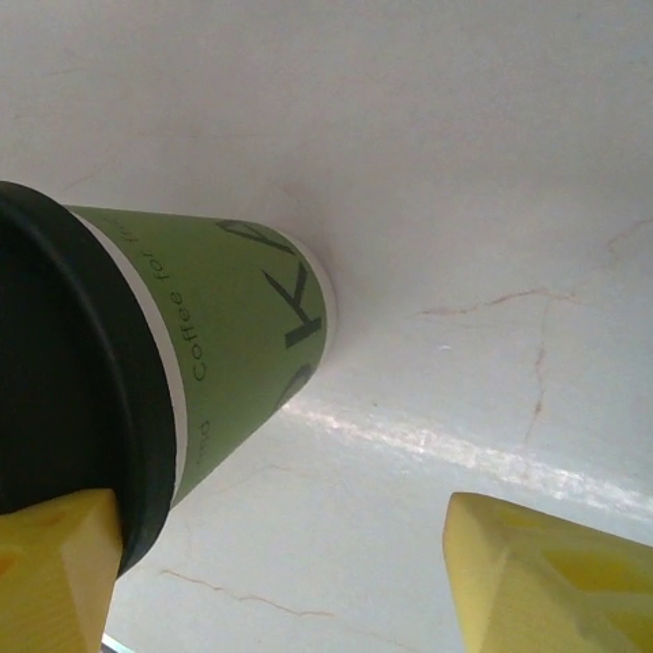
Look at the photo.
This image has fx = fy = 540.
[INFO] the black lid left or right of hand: left
